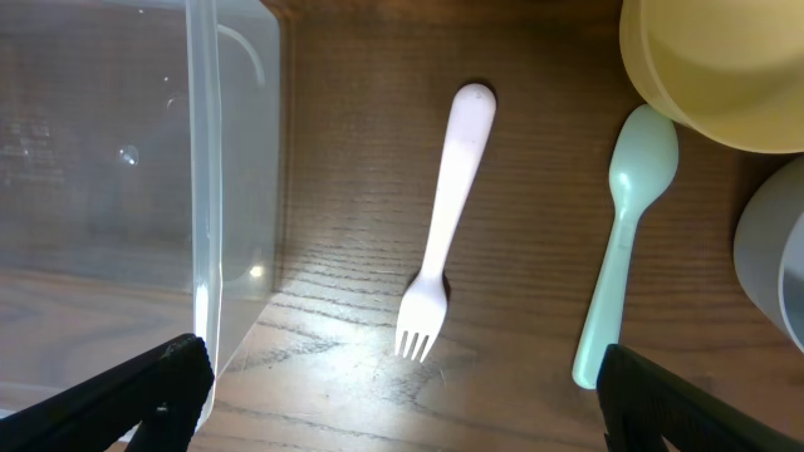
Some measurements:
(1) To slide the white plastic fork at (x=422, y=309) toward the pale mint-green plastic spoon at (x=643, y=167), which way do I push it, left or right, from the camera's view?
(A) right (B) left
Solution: A
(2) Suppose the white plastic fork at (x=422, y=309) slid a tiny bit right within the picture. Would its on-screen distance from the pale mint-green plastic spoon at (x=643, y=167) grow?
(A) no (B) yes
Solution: A
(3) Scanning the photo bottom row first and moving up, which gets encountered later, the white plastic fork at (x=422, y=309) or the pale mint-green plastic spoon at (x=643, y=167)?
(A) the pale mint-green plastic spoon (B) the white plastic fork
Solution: A
